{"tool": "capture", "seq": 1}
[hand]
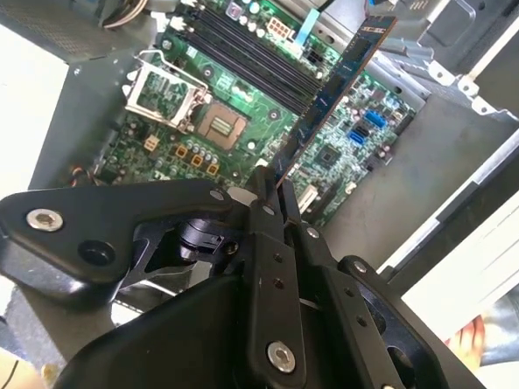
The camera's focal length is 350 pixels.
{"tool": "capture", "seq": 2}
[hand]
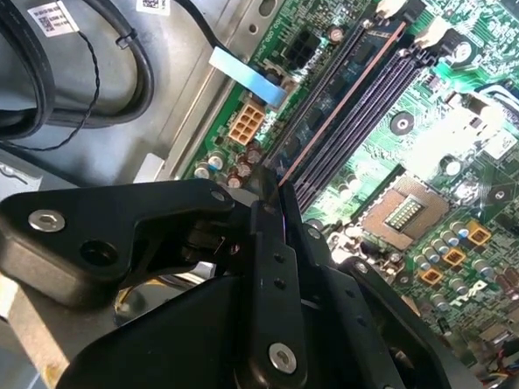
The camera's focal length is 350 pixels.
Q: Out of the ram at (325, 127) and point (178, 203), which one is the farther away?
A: The ram at (325, 127).
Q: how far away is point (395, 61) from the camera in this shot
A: About 15.4 centimetres.
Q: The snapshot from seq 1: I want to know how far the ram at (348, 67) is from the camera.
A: About 14.3 centimetres.
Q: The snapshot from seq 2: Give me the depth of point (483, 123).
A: About 17.3 centimetres.
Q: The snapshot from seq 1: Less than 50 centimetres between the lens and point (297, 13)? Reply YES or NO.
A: YES.
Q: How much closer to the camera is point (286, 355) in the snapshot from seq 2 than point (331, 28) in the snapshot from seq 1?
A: 26.1 centimetres.
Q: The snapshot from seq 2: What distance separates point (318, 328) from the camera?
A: About 8.2 centimetres.
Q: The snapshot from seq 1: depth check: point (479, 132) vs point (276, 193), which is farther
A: Point (479, 132).
